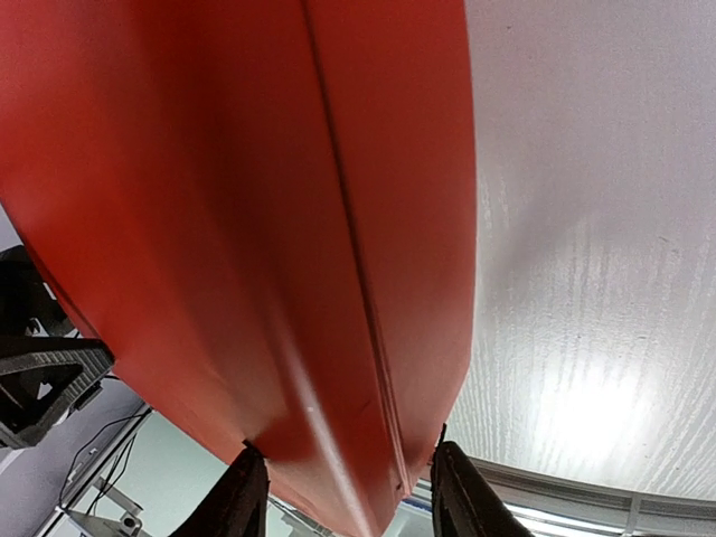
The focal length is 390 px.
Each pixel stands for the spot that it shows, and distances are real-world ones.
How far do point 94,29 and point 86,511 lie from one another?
40.00 inches

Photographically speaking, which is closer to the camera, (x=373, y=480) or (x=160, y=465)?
(x=373, y=480)

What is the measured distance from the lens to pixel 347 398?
67 mm

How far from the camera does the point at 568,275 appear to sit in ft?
0.282

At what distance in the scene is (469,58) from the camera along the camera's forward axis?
0.233 feet

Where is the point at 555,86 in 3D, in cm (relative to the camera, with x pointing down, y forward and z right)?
(-3.5, 6.0, 3.9)

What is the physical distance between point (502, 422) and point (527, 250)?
3.60 inches

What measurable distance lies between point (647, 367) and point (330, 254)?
101 millimetres

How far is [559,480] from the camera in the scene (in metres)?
0.155

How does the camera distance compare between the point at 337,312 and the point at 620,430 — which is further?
the point at 620,430

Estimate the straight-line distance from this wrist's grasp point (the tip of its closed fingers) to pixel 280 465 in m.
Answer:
0.018

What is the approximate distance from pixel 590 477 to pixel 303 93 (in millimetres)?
196

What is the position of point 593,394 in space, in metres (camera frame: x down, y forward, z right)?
(0.042, 0.106, 0.082)

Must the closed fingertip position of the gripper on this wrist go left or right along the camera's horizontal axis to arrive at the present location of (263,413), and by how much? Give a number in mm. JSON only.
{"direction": "left", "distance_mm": 17}

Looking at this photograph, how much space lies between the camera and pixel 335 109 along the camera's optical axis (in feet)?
0.163

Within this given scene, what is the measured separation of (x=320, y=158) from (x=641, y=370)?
0.109 m

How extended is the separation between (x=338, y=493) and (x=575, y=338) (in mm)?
78

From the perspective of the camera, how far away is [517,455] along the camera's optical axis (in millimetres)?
158

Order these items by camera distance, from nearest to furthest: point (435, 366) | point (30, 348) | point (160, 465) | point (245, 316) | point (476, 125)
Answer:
point (245, 316) < point (476, 125) < point (435, 366) < point (30, 348) < point (160, 465)

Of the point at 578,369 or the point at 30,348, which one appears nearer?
the point at 578,369

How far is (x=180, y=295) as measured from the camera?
6.5cm

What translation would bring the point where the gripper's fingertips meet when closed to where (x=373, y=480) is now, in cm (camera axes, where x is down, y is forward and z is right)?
(-0.1, -0.9, 0.6)

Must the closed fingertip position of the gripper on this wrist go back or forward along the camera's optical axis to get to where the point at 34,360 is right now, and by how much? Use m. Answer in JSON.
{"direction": "forward", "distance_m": 0.034}

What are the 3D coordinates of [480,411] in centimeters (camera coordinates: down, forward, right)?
(5.9, 14.7, 5.5)

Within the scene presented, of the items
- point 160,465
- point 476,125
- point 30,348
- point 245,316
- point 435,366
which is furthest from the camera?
point 160,465

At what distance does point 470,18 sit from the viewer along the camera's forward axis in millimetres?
60

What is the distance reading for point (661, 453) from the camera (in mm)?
105
